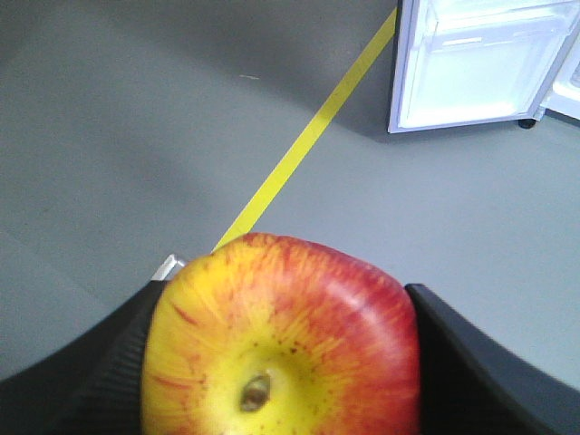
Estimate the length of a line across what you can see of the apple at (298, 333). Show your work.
Actual size ≈ 6.1 cm
Edge pixels: (149, 333), (417, 333)
Size in pixels = 417 - 149 = 268 px
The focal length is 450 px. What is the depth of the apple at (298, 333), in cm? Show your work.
Distance from the camera = focal length × actual size / size in pixels = 450 × 6.1 / 268 = 10.2 cm
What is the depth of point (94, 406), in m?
0.077
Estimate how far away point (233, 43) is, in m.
1.595
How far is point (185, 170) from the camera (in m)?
1.350
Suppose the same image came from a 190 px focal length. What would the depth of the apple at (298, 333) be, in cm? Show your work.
Distance from the camera = focal length × actual size / size in pixels = 190 × 6.1 / 268 = 4.3 cm
